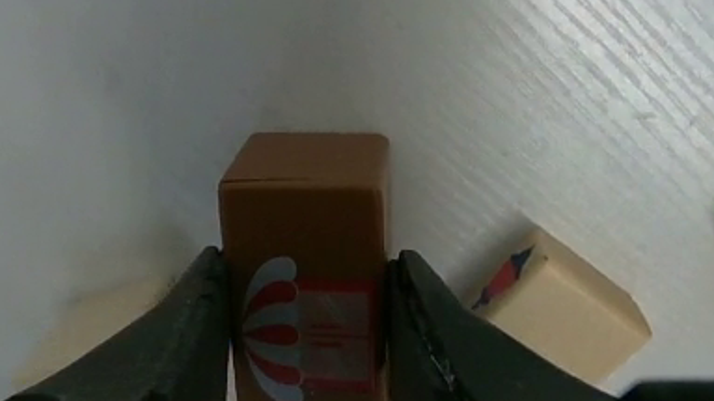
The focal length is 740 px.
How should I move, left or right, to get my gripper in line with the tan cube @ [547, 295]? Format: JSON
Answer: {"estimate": "right"}
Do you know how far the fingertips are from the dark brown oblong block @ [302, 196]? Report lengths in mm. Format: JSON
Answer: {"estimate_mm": 27}
